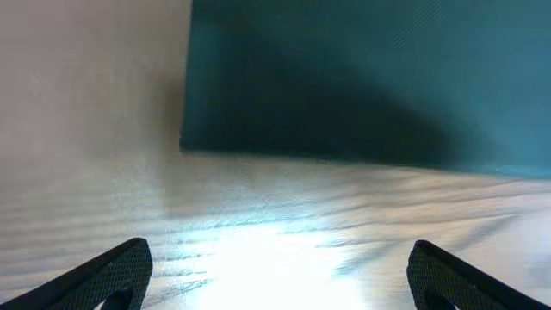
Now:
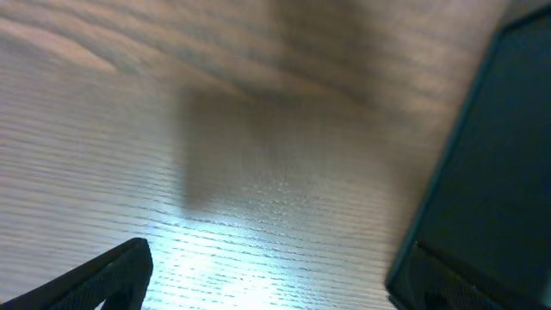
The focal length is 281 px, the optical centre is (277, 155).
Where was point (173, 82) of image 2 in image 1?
out of view
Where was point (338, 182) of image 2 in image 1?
[124, 45]
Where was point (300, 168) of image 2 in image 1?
[76, 43]
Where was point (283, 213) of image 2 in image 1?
[75, 95]
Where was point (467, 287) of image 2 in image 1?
on the gripper
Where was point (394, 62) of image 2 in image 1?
out of view
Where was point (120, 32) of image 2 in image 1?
out of view
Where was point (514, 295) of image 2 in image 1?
on the gripper
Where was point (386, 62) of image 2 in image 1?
out of view
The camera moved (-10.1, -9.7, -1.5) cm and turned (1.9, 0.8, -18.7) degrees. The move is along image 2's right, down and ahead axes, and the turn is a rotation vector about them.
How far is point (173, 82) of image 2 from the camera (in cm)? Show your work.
In image 1: out of view, so can't triangulate
Depth by eye ≈ 15.8 cm
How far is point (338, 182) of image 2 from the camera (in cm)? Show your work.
In image 1: (124, 45)
Lens distortion: small
With the camera's turn undone = (124, 45) rotated by (-1.9, -0.8, 18.7) degrees = (163, 12)
Parallax in x = 163 − 338 = -175 px
Pixels from centre = 163 − 277 = -114 px
Depth = (focal length × move right − pixels from centre × move ahead) ÷ parallax = (281 × (-10.1) − (-114) × (-1.5)) ÷ (-175) = (-2838.1 − 171) ÷ (-175) = -3009.1 ÷ (-175) = 17.2 cm
